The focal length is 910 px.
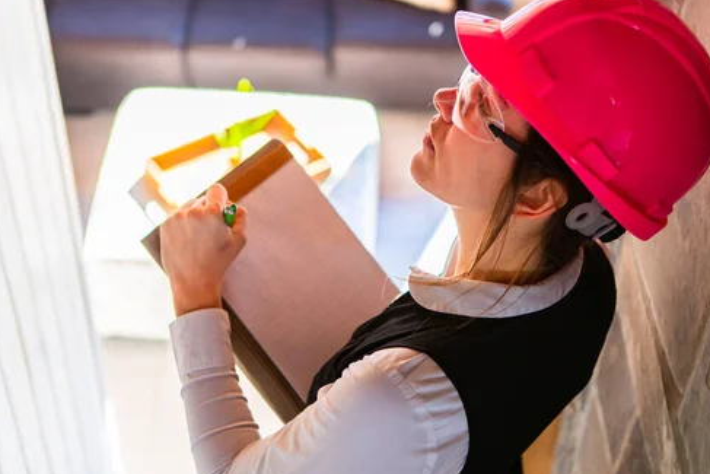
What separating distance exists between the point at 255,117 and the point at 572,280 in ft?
4.58

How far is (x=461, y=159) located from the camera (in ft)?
3.19

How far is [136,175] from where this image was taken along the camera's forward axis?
235cm

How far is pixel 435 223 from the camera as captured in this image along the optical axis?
2715mm

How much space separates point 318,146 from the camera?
8.04ft

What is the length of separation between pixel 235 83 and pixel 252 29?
18 centimetres

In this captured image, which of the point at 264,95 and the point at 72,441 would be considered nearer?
the point at 72,441

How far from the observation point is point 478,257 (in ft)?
3.30

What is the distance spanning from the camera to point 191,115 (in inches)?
101

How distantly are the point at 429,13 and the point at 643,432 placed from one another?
2.07 metres

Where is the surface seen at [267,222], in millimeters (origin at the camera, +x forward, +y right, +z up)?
(1213, -116, 19)

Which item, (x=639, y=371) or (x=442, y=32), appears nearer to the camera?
(x=639, y=371)

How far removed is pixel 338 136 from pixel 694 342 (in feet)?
5.10

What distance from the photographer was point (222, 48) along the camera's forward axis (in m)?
2.94

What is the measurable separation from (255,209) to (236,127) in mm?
988

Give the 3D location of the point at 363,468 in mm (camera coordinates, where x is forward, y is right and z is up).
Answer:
(871, 8, -220)

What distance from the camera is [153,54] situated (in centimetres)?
293

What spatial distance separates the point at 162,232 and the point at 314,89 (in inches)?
77.7

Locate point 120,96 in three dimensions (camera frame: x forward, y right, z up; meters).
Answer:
(3.05, -0.78, 0.46)

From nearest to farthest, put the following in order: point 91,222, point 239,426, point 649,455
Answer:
1. point 239,426
2. point 649,455
3. point 91,222

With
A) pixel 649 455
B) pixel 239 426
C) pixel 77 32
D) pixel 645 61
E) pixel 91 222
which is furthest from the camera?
pixel 77 32

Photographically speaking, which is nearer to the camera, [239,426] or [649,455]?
[239,426]

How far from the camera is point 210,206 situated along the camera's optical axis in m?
1.10
